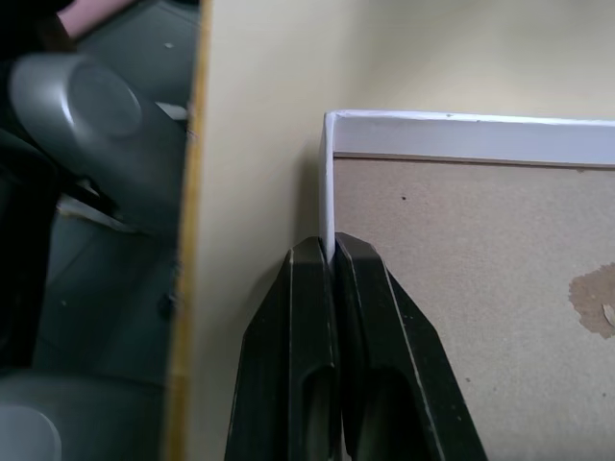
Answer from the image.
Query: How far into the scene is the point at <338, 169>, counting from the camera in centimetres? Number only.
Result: 12.0
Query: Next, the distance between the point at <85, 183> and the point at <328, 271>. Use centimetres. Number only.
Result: 34.5
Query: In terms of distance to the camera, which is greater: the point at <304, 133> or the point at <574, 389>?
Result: point at <304, 133>
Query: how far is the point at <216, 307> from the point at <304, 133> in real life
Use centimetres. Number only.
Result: 6.9
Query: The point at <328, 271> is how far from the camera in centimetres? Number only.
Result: 7.4
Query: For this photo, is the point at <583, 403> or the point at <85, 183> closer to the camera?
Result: point at <583, 403>
